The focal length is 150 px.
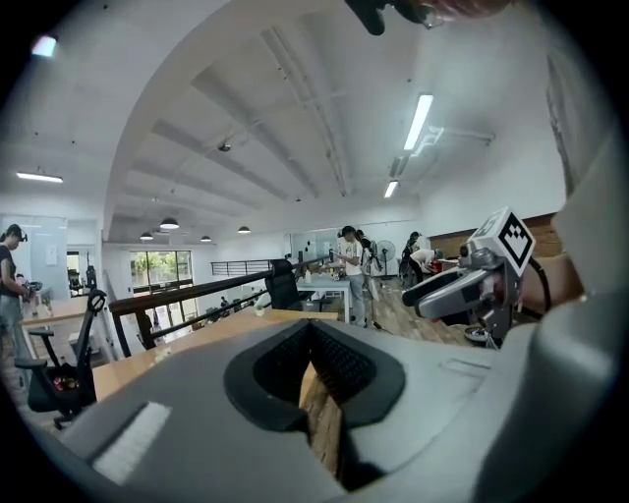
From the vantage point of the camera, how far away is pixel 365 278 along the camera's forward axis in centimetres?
206.6

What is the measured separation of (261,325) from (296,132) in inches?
131.43

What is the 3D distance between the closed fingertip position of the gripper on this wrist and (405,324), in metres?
2.703

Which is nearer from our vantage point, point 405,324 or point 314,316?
point 314,316

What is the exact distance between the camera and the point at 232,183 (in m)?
4.227

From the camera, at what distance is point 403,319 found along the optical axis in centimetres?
216.4

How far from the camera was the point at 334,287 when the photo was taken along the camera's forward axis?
1869mm

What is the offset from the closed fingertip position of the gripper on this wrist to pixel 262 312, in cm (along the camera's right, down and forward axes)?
(-36.7, 43.7, 93.9)

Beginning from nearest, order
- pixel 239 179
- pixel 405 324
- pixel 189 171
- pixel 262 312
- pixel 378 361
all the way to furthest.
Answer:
pixel 378 361 < pixel 262 312 < pixel 405 324 < pixel 189 171 < pixel 239 179

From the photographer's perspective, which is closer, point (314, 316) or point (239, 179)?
point (314, 316)

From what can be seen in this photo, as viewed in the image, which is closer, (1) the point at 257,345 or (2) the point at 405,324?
(1) the point at 257,345

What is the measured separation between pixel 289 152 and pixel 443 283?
12.949 feet

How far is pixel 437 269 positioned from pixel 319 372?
4510 mm

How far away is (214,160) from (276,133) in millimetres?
1729

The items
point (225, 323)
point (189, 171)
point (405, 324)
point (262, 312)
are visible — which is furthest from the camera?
point (189, 171)

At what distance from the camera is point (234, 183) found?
426.6 centimetres

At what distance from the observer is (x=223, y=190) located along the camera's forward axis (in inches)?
177.66

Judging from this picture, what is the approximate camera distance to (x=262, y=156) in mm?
3341

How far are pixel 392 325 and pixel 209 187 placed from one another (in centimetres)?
599.2

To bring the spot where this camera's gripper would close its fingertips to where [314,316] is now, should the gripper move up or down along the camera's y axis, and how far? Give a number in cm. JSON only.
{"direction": "down", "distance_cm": 42.5}

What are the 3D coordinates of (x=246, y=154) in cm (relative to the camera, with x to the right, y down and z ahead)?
(-159.6, -235.1, 317.6)

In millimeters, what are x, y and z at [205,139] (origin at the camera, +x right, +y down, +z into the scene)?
(-2223, -2324, 2346)

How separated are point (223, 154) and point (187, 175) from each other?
137.2cm

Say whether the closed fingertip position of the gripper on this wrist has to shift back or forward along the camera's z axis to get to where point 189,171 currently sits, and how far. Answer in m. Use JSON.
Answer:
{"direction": "forward", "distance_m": 2.994}

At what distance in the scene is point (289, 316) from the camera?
0.995 metres

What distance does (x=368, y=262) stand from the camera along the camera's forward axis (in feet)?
6.586

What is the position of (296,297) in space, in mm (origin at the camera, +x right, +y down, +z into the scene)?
(-154, 540, 1591)
